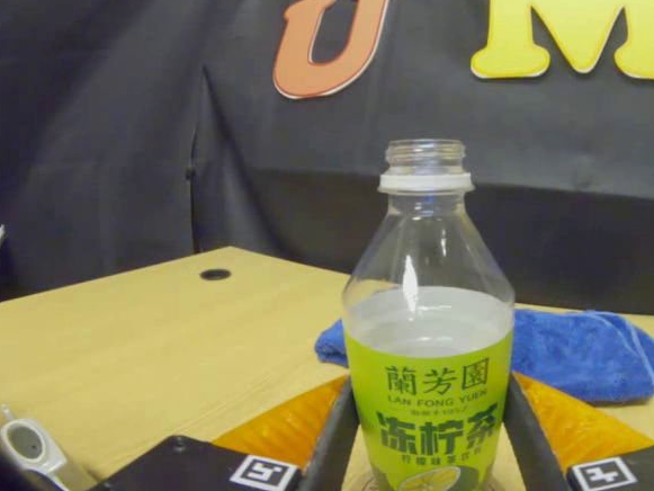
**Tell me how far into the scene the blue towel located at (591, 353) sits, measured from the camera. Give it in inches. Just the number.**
10.3

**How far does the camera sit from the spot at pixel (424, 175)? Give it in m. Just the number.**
0.105

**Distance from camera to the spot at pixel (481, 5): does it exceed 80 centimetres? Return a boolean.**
false

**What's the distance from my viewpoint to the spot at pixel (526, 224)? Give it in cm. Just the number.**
39.6

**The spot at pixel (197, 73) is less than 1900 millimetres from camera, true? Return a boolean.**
true

